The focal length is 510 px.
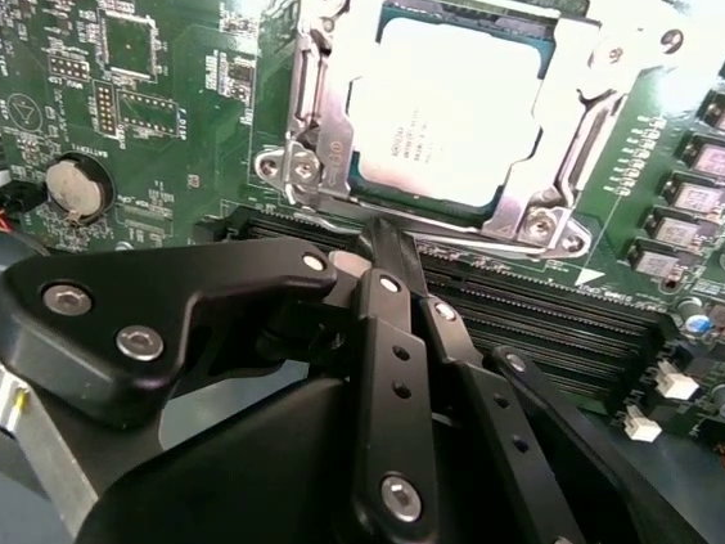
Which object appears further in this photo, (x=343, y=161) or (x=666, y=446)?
(x=666, y=446)

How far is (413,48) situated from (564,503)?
0.105 meters

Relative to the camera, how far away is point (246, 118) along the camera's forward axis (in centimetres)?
15.3

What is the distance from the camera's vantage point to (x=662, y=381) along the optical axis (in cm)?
15.5

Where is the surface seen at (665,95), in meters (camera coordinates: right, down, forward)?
(0.076, -0.044, 0.129)

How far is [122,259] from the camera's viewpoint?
8.5 centimetres

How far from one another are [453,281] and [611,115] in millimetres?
65

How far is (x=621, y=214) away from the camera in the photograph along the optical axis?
14.7cm

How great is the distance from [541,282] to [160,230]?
13.2cm

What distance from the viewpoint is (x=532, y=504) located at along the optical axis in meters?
0.074

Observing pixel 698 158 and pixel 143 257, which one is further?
pixel 698 158

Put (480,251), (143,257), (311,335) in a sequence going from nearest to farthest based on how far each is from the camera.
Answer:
(143,257) → (311,335) → (480,251)

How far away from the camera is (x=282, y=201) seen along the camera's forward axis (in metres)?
0.165

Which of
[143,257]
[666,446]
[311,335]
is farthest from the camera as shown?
[666,446]

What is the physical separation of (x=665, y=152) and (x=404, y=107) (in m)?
0.070

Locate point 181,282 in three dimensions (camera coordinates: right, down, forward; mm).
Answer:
(-31, 2, 87)

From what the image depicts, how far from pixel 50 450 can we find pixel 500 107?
120 millimetres

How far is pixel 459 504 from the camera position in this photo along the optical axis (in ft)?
0.253

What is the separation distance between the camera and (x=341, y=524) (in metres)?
0.063

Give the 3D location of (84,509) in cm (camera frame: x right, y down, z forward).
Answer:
(-3.5, 3.0, 6.1)

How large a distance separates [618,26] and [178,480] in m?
0.132

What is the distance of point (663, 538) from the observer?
83 millimetres

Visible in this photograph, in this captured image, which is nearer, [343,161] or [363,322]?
[363,322]
